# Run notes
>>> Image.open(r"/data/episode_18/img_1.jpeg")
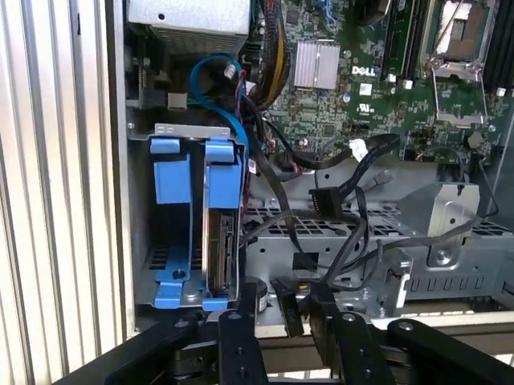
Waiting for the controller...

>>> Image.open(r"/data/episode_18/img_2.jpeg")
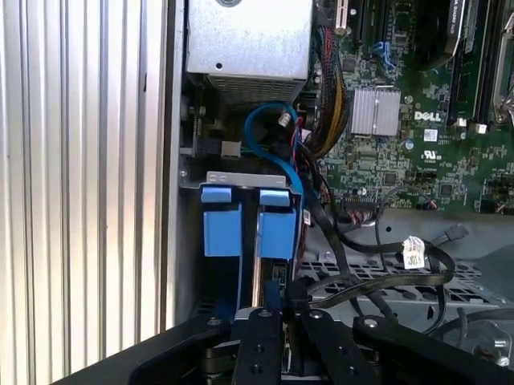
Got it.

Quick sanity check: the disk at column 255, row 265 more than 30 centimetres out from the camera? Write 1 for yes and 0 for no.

0

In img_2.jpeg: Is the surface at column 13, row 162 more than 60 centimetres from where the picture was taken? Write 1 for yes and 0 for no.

0

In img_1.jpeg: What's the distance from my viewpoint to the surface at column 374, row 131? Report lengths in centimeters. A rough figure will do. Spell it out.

Thirty-five centimetres

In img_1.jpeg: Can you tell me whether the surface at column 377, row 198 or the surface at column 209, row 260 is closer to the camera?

The surface at column 209, row 260

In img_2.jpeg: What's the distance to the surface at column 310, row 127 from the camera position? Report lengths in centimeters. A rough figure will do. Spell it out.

Twenty-eight centimetres

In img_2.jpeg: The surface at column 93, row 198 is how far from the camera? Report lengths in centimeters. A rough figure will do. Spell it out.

Thirty-four centimetres

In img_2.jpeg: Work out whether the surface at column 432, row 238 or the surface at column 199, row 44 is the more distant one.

The surface at column 432, row 238

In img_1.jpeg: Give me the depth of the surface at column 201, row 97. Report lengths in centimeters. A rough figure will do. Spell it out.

Twenty-four centimetres

